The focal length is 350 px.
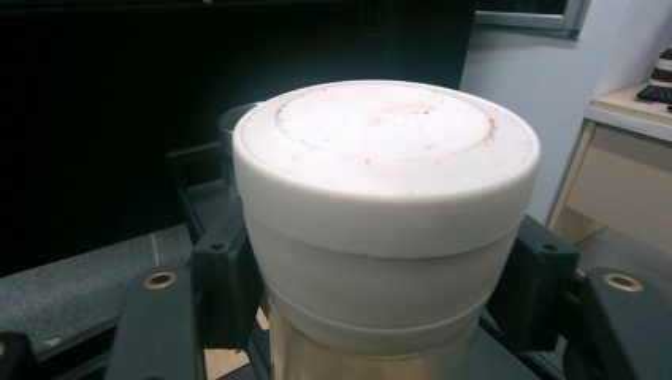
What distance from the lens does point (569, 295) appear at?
0.253 ft

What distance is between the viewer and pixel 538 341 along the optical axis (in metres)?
0.08

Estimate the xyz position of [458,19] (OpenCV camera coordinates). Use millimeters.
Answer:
(431, -595, 1197)

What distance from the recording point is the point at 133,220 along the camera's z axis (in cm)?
131.5

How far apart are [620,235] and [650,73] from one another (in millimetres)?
711

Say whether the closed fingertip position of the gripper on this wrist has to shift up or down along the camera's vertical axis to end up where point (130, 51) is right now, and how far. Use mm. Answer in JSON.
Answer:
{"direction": "up", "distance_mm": 420}

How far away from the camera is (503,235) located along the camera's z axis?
61 millimetres

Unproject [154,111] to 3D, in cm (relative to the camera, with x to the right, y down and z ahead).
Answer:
(-60.2, -26.0, 114.2)

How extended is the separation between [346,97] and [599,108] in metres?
1.32

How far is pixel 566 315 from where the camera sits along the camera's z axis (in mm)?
77

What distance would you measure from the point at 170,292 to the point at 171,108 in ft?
4.09

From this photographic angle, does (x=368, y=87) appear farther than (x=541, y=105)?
No

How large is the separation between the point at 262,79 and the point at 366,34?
45.3 centimetres

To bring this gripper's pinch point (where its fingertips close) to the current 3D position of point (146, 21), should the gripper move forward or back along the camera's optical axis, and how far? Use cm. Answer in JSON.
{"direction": "forward", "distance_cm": 89.0}

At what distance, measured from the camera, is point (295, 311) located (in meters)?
0.07

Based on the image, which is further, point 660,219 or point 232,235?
point 660,219

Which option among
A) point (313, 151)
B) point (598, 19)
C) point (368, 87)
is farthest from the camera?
point (598, 19)

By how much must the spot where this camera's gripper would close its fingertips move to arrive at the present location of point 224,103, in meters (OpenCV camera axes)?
(-0.407, -0.316, 1.122)

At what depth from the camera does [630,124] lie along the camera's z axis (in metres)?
1.01

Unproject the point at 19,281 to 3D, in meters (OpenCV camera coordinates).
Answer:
(-1.310, 0.380, 1.422)

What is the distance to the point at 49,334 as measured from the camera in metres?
1.20

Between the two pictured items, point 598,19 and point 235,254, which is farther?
point 598,19

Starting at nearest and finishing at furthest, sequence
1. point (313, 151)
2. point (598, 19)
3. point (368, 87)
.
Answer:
point (313, 151) → point (368, 87) → point (598, 19)

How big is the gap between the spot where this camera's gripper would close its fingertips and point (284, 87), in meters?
1.27

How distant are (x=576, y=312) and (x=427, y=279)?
0.04 metres

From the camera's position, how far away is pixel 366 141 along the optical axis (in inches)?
2.55

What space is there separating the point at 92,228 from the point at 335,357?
1480 mm
